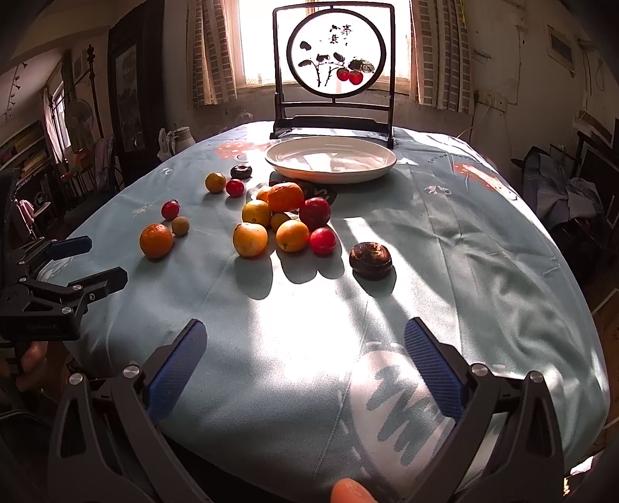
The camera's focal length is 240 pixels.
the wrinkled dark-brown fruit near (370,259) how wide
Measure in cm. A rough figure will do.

about 4 centimetres

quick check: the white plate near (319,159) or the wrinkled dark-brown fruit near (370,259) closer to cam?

the wrinkled dark-brown fruit

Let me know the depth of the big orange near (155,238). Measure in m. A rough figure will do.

about 0.25 metres

